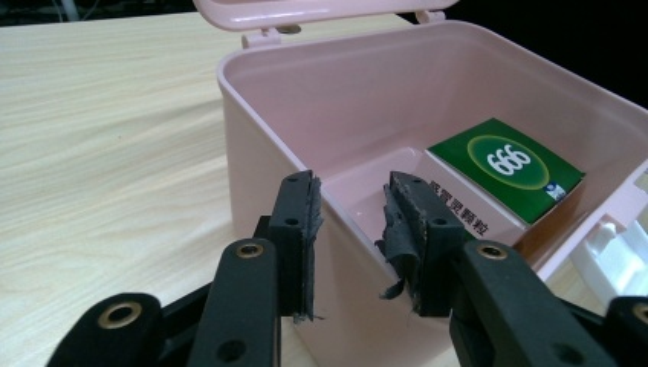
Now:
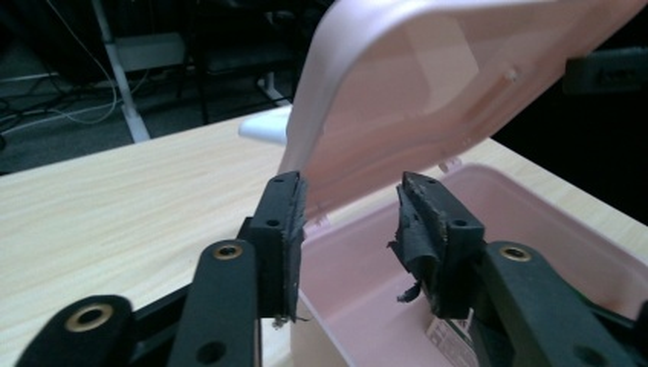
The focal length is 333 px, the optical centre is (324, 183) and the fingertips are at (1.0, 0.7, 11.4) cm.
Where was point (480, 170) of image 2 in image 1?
[463, 29]
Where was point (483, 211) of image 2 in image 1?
[464, 82]
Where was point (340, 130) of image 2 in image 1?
out of view
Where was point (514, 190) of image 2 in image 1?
[501, 48]
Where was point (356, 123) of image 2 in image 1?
out of view
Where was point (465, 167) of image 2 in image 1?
[446, 24]
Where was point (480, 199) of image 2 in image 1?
[461, 68]
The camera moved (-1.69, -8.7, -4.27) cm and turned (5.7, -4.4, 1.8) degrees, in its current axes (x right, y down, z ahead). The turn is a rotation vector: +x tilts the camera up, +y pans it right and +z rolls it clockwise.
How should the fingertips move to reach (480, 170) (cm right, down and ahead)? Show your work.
Same point in image 1: (463, 29)
Lens distortion: small
Corrected for the turn = (463, 29) rotated by (-5.7, 4.4, -1.8) degrees = (483, 58)
Shift in y = 58 - 170 = -112 px
Pixels from centre = 58 - 183 = -125 px
Depth = (focal length * move down - pixels from centre * move ahead) / shift = (333 * (-8.7) - (-125) * (-4.27)) / (-112) = (-2897.1 - 533.75) / (-112) = -3430.85 / (-112) = 30.6 cm
Right of the camera ≈ 14.5 cm
Down from the camera ≈ -1.2 cm
From the fingertips = (right, down, depth) - fingertips = (14.5, -1.2, 30.6) - (1.0, 0.7, 11.4) = (13.5, -1.9, 19.2) cm
Is that point where the fingertips would close? no
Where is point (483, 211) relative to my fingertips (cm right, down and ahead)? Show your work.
Same point in image 1: (464, 82)
Lens distortion: small
Corrected for the turn = (464, 82) rotated by (-5.7, 4.4, -1.8) degrees = (488, 110)
Shift in y = 110 - 211 = -101 px
Pixels from centre = 110 - 183 = -73 px
Depth = (focal length * move down - pixels from centre * move ahead) / shift = (333 * (-8.7) - (-73) * (-4.27)) / (-101) = (-2897.1 - 311.71) / (-101) = -3208.81 / (-101) = 31.8 cm
Right of the camera = (x - centre x) * depth / focal length = (483 - 324) * 31.8 / 333 = 15.2 cm
Down from the camera = (y - centre y) * depth / focal length = (211 - 183) * 31.8 / 333 = 2.7 cm
From the fingertips = (right, down, depth) - fingertips = (15.2, 2.7, 31.8) - (1.0, 0.7, 11.4) = (14.2, 2.0, 20.4) cm
Is that point where the fingertips would close? no
